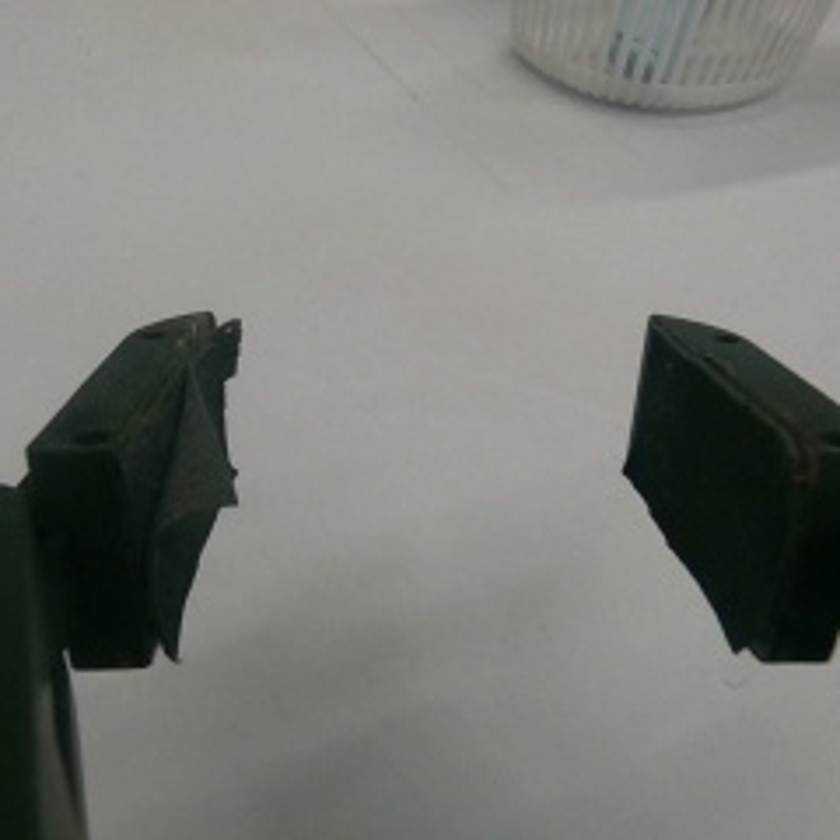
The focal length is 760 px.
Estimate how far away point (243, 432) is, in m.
0.174
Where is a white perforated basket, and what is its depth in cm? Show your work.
Location: (652, 54)
Opposite edges: (519, 54), (803, 54)
Span in the image = 803 - 519 = 284 px
Actual span ≈ 11.1 cm
Depth = focal length * actual span / span in the image = 760 * 11.1 / 284 = 29.7 cm
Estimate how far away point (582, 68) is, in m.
0.288
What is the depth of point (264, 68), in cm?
29.6
